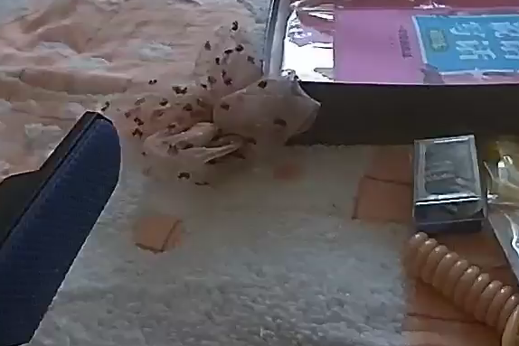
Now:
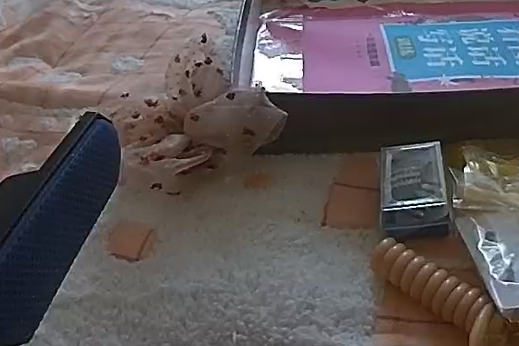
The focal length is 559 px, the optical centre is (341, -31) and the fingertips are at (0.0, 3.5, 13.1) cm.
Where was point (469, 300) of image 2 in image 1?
[502, 298]
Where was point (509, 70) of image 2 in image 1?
out of view
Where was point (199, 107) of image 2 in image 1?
[229, 96]
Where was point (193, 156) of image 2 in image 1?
[222, 146]
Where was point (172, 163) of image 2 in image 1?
[200, 152]
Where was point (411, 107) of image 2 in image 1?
[443, 99]
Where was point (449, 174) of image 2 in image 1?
[484, 169]
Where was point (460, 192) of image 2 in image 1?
[495, 188]
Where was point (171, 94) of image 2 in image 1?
[200, 82]
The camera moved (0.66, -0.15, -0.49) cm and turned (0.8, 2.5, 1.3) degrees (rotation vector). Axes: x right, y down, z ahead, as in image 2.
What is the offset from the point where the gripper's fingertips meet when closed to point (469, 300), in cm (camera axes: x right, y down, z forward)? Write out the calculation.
In image 1: (502, 298)
Lens distortion: too large to triangulate
Depth ≈ 18.2 cm
Right of the camera ≈ 4.9 cm
Down from the camera ≈ 12.7 cm
Offset = (right, down, depth) − fingertips = (4.9, 12.7, 18.2) − (0.0, 3.5, 13.1) = (4.9, 9.2, 5.1) cm
Between the fingers? no
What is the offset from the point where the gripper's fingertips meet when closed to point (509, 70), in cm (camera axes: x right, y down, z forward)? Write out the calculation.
In image 1: out of view, so can't triangulate
Depth ≈ 36.7 cm
Right of the camera ≈ 11.5 cm
Down from the camera ≈ 7.0 cm
Offset = (right, down, depth) − fingertips = (11.5, 7.0, 36.7) − (0.0, 3.5, 13.1) = (11.5, 3.5, 23.6) cm
Between the fingers? no
